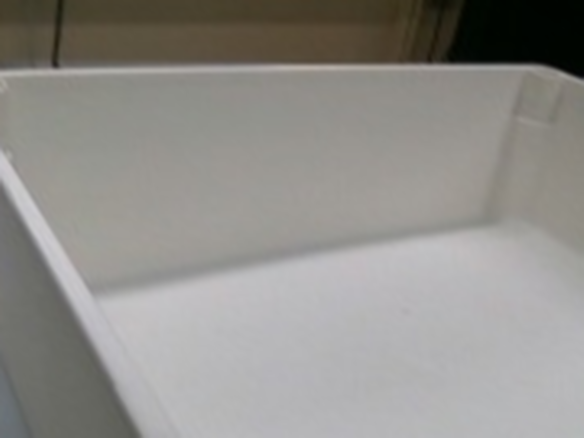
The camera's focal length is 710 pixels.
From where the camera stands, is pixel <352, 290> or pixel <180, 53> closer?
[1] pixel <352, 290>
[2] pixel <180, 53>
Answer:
1
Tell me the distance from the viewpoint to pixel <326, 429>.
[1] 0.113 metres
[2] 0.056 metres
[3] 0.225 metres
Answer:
3
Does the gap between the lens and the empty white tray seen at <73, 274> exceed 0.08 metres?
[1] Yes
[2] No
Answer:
1
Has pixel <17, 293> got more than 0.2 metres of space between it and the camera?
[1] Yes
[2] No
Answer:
2
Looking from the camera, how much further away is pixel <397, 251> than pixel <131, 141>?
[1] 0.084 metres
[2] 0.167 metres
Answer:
1
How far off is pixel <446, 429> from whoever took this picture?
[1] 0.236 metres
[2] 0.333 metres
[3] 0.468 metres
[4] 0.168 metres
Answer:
1
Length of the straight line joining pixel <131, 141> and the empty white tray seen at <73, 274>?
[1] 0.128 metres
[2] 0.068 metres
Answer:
1
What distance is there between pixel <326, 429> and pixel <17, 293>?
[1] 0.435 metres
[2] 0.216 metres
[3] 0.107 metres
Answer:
3
